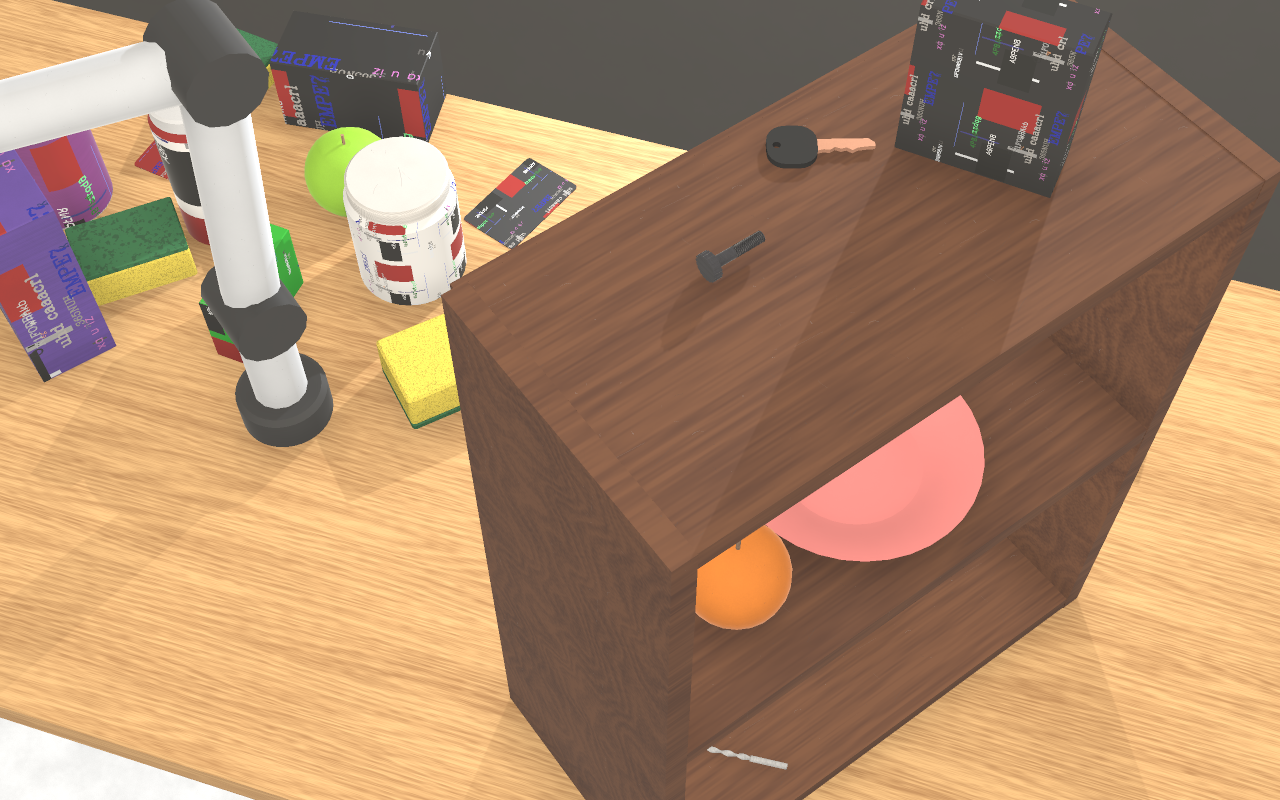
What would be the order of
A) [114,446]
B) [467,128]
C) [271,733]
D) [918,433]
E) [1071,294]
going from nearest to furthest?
1. [1071,294]
2. [918,433]
3. [271,733]
4. [114,446]
5. [467,128]

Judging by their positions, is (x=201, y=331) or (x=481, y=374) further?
(x=201, y=331)

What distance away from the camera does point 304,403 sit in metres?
1.217

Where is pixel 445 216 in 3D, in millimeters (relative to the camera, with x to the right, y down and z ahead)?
(-147, -139, 1243)

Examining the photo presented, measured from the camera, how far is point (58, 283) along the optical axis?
1204mm

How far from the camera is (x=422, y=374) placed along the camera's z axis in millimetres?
1226

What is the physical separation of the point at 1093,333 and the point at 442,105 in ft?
2.225

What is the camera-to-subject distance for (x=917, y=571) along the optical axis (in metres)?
0.914

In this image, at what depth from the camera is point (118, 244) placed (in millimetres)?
1296

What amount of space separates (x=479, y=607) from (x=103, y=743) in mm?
270

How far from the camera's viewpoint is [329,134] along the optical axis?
4.352 ft

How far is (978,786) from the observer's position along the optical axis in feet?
3.573

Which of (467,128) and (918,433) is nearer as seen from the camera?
(918,433)

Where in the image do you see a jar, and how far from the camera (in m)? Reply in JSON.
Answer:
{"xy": [404, 220], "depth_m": 1.223}

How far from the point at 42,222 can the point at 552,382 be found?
1.939 feet

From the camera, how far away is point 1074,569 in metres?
1.120

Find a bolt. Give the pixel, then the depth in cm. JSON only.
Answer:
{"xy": [715, 262], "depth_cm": 73.8}

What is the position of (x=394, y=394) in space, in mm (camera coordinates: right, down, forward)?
(-189, -4, 1263)

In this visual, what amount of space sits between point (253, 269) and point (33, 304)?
0.738 ft
